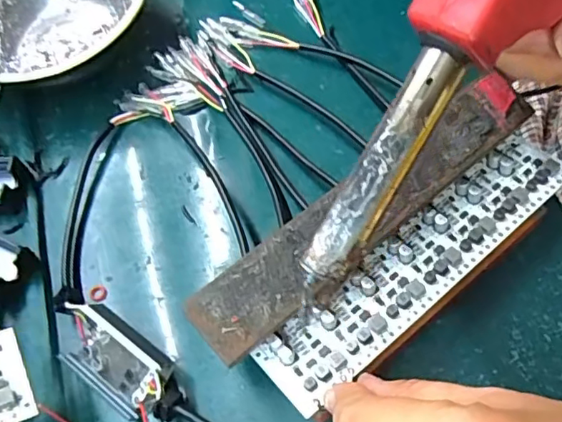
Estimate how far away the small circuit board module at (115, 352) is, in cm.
25.1
